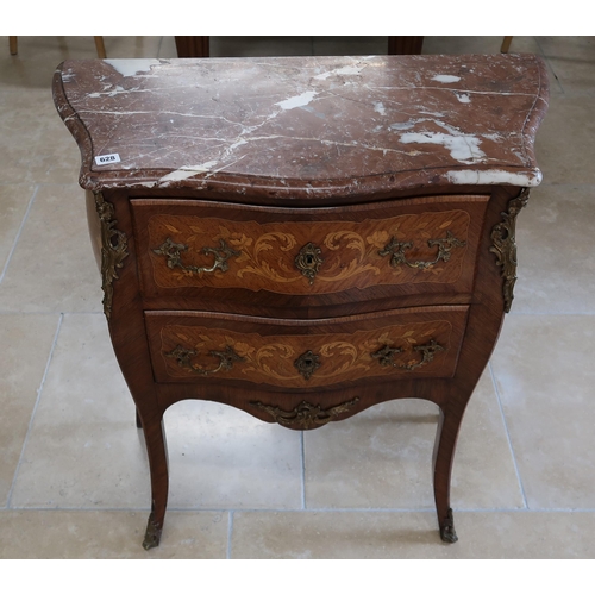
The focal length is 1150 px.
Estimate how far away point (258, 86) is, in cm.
194.4
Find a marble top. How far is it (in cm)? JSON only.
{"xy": [304, 123], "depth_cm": 184.4}
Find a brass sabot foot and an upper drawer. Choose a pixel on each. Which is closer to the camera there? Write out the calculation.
Brass sabot foot: at (449, 528), depth ≈ 230.9 cm
Upper drawer: at (306, 246), depth ≈ 178.2 cm
Depths: 178.2 < 230.9
Answer: upper drawer
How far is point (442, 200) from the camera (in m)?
1.752
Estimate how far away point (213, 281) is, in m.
1.844
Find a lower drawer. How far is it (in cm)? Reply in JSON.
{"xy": [305, 346], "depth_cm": 193.4}
